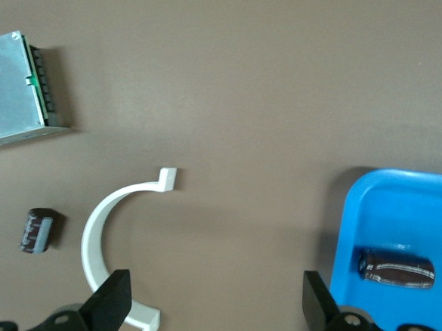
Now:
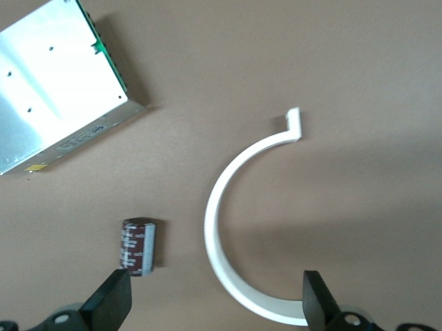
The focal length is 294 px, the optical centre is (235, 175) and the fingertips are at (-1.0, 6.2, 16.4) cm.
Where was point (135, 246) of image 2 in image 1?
[32, 231]
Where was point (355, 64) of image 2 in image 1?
[232, 144]
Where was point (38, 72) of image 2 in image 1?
out of view
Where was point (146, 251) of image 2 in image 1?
[40, 237]
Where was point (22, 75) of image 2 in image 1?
out of view
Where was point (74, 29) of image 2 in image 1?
[15, 61]
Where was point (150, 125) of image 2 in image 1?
[71, 142]
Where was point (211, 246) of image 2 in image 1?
[84, 250]
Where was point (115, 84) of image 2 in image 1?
[37, 112]
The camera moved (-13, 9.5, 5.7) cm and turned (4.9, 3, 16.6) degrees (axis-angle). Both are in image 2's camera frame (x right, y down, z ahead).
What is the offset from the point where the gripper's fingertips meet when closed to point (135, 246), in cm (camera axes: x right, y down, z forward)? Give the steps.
Match in image 1: (32, 231)
Lens distortion: small
Corrected for the turn = (32, 231) rotated by (-4.9, -3, -16.6) degrees = (32, 322)
Parallax in x = 32 - 135 = -103 px
Pixels from centre = 32 - 235 = -203 px
Depth = (focal length * move right - pixels from centre * move ahead) / parallax = (294 * (-13) - (-203) * 5.7) / (-103) = (-3822 - (-1157.1)) / (-103) = -2664.9 / (-103) = 25.9 cm
Right of the camera = (x - centre x) * depth / focal length = (135 - 235) * 25.9 / 294 = -8.8 cm
Down from the camera = (y - centre y) * depth / focal length = (246 - 175) * 25.9 / 294 = 6.3 cm
Offset = (right, down, depth) - fingertips = (-8.8, 6.3, 25.9) - (-1.0, 6.2, 16.4) = (-7.8, 0.1, 9.5) cm
Would closing now pinch that exact spot? no
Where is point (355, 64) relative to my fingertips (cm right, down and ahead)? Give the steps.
Match in image 1: (232, 144)
Lens distortion: small
Corrected for the turn = (232, 144) rotated by (-4.9, -3, -16.6) degrees = (212, 173)
Parallax in x = 212 - 355 = -143 px
Pixels from centre = 212 - 235 = -23 px
Depth = (focal length * move right - pixels from centre * move ahead) / parallax = (294 * (-13) - (-23) * 5.7) / (-143) = (-3822 - (-131.1)) / (-143) = -3690.9 / (-143) = 25.8 cm
Right of the camera ≈ 10.7 cm
Down from the camera ≈ -9.8 cm
Offset = (right, down, depth) - fingertips = (10.7, -9.8, 25.8) - (-1.0, 6.2, 16.4) = (11.7, -16.0, 9.4) cm
Would closing now pinch that exact spot? no
